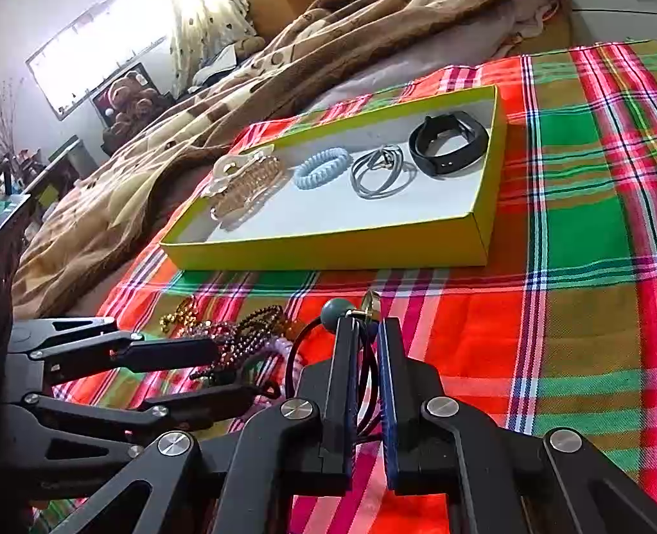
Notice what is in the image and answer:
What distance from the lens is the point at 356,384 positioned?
91 millimetres

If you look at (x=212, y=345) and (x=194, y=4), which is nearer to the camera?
(x=212, y=345)

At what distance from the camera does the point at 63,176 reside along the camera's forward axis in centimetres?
205.5

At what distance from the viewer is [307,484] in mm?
68

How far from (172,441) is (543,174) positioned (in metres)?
0.23

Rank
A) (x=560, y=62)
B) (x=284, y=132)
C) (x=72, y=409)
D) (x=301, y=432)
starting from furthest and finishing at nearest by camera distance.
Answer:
1. (x=284, y=132)
2. (x=560, y=62)
3. (x=72, y=409)
4. (x=301, y=432)

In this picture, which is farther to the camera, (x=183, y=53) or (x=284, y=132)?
(x=183, y=53)

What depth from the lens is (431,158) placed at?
0.816ft

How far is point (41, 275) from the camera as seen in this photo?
0.79m

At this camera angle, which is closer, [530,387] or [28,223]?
[530,387]

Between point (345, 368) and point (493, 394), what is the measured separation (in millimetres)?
82

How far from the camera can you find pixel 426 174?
265 millimetres

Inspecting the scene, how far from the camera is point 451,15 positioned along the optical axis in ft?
1.92

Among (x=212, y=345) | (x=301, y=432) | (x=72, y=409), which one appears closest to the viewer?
(x=301, y=432)

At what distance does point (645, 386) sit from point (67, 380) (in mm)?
265

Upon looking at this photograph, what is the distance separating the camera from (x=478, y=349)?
0.16 metres

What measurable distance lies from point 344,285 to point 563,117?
0.20 m

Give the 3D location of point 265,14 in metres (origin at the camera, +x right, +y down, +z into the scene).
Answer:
(-0.433, -1.570, 2.102)

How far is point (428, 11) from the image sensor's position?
634mm

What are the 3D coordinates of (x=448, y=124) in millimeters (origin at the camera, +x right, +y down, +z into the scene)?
(94, -111, 287)

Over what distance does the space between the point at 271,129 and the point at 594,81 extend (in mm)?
394

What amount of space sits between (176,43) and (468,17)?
223.9cm

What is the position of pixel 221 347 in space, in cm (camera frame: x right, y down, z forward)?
(-6.5, 5.0, 23.2)
